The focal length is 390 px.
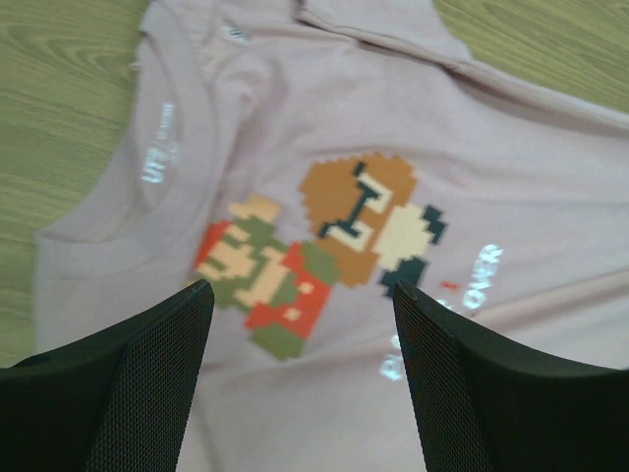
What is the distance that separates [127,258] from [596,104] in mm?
435

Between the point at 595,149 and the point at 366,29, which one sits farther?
the point at 595,149

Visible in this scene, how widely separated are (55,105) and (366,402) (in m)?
0.285

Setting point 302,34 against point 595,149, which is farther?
point 595,149

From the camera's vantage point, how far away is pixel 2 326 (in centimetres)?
22.0

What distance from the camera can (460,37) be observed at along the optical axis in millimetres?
332

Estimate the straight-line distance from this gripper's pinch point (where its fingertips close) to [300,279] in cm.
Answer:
12.2

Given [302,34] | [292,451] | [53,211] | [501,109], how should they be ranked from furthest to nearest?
1. [501,109]
2. [302,34]
3. [292,451]
4. [53,211]

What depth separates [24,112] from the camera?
0.234 meters

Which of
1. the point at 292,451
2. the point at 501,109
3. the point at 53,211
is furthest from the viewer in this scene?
the point at 501,109

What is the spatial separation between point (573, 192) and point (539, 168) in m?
0.041

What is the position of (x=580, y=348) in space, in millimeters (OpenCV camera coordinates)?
(229, 94, 331)

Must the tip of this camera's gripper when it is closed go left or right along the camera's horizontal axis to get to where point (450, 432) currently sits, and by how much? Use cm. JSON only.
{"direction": "right", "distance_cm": 3.7}

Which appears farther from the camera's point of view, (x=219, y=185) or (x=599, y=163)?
(x=599, y=163)

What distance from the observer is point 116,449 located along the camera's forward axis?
3.12 inches

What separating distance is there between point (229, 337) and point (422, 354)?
0.171 meters

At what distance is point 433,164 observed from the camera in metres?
0.309

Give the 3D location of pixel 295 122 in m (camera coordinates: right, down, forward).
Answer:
(-0.016, -0.085, 0.277)

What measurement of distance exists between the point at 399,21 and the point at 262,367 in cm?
28.3

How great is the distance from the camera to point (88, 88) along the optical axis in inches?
9.67

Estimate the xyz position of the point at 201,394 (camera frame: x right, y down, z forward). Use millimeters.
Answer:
(-74, 99, 246)

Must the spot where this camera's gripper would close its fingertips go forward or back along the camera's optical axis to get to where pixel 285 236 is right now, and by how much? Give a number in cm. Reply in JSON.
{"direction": "forward", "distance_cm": 12.2}

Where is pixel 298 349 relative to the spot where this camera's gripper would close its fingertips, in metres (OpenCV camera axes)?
(-0.007, 0.056, 0.116)

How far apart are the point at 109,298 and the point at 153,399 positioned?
16.5 centimetres

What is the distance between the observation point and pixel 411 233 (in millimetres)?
296

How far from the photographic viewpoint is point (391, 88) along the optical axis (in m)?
0.301

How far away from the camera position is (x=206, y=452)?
0.797 ft
